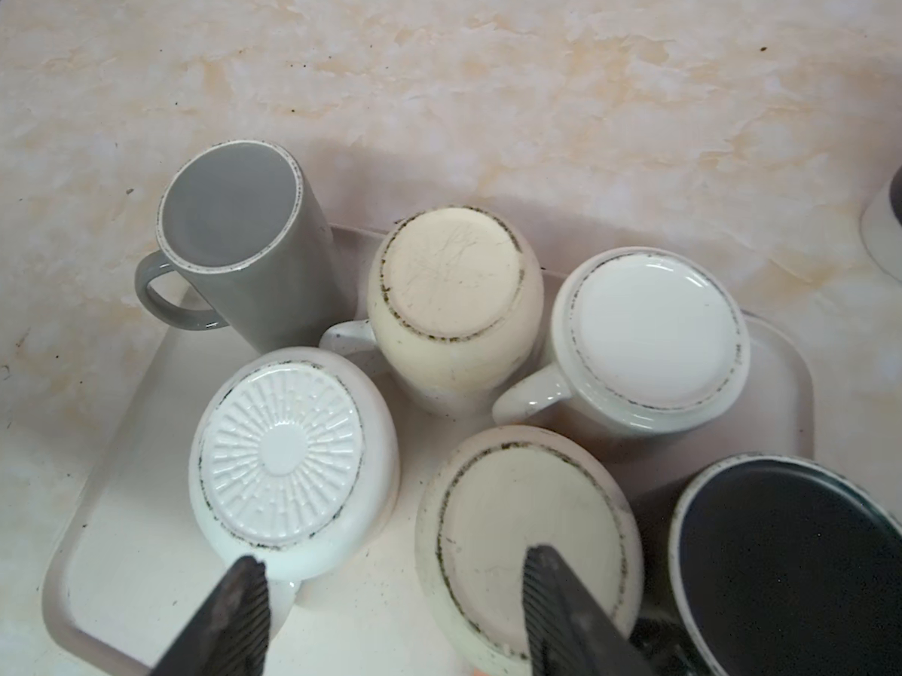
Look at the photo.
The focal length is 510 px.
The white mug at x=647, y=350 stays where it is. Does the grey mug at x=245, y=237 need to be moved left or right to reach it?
Right
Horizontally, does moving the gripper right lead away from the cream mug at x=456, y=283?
No
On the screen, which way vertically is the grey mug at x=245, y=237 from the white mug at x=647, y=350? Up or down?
Up
